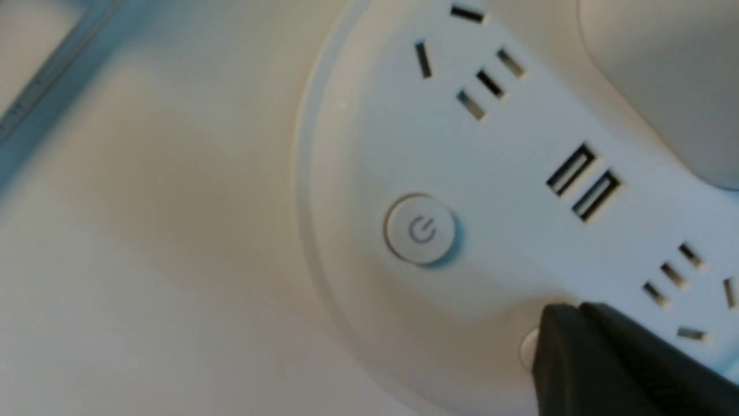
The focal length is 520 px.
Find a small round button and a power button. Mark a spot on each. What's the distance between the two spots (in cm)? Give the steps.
Small round button: pixel (526, 349), depth ≈ 11.7 cm
Power button: pixel (420, 230), depth ≈ 11.0 cm
Gap in the image plane ≈ 3.6 cm
Depth gap = 11.7 - 11.0 = 0.7 cm
Straight-line distance = √(gap in the image plane² + depth gap²) = √(3.6² + 0.7²) = 3.7 cm
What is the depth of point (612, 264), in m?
0.117
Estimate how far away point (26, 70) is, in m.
0.125
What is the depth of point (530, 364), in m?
0.117
